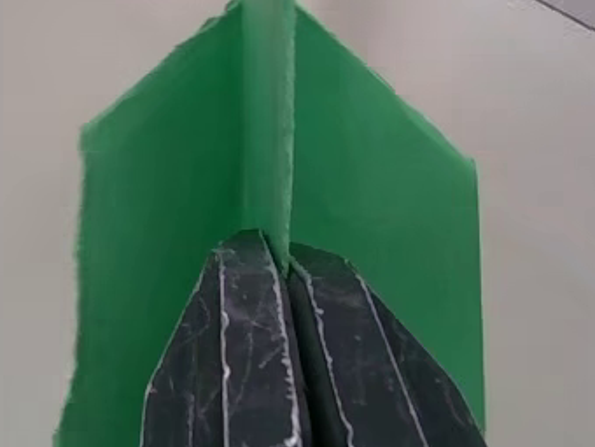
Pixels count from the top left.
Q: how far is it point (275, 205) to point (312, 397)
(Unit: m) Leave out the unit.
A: 0.04
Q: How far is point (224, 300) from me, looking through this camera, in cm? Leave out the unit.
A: 7
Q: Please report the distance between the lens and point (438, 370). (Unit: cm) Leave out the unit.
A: 7
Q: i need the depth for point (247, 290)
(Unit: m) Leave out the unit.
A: 0.07
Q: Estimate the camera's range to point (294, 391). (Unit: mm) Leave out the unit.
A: 63
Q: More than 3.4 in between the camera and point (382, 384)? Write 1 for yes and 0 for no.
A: 0
